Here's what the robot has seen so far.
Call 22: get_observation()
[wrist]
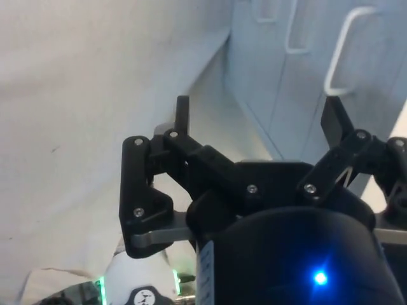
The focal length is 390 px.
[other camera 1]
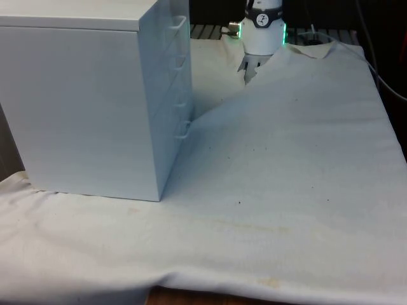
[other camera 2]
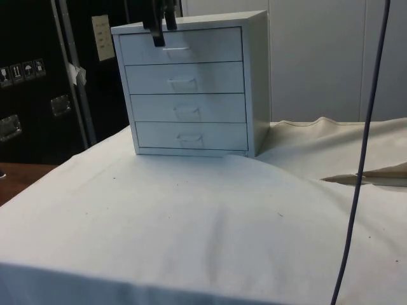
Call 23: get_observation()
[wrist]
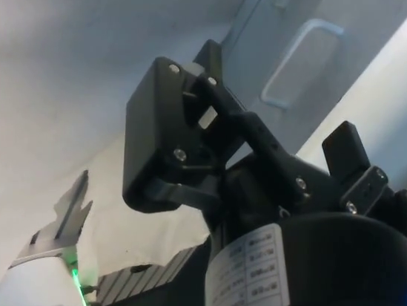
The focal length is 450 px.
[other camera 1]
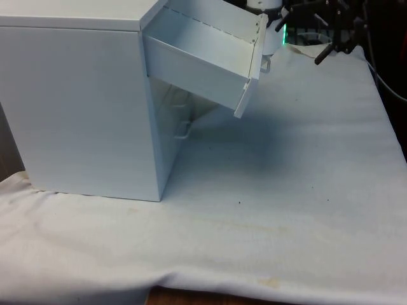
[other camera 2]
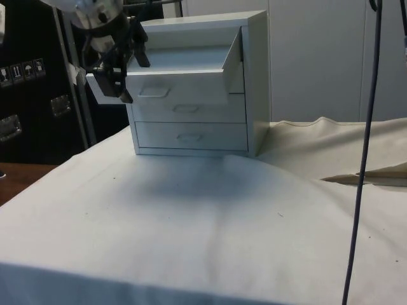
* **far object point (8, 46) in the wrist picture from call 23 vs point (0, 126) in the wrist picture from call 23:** Point (0, 126) in the wrist picture from call 23
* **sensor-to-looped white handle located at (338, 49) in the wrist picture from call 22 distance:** 27.4 centimetres
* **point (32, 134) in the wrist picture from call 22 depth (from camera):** 57.6 centimetres
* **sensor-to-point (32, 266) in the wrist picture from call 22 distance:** 75.5 centimetres
